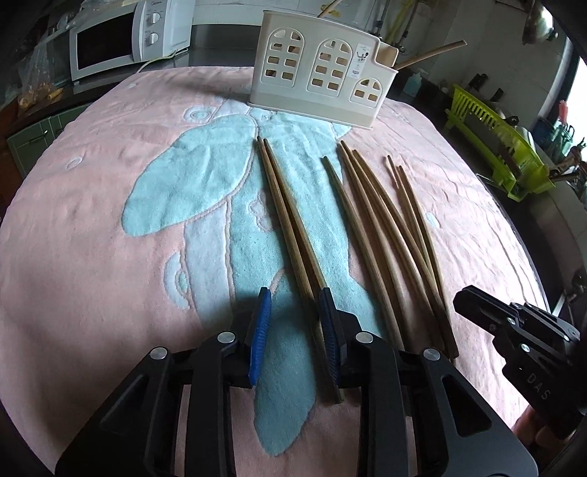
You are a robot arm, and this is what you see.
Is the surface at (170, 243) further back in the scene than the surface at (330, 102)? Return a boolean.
false
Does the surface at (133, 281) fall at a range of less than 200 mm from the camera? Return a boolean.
true
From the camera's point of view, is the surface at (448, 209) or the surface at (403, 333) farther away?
the surface at (448, 209)
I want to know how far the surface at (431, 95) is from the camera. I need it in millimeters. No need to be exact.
777 mm
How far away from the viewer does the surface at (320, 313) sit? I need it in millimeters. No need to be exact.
107 mm
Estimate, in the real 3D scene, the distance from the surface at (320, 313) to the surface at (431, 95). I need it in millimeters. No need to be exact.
1165 mm
